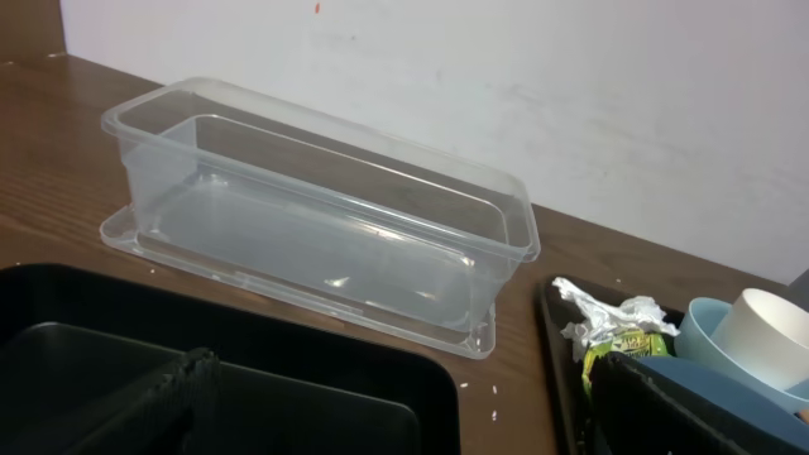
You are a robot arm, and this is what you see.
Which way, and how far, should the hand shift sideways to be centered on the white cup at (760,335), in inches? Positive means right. 11.4
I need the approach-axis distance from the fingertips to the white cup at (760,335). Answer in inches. 7.5
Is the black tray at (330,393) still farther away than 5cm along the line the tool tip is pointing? Yes
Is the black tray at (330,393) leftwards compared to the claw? Yes
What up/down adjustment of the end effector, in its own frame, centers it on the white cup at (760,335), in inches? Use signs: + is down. 6.0
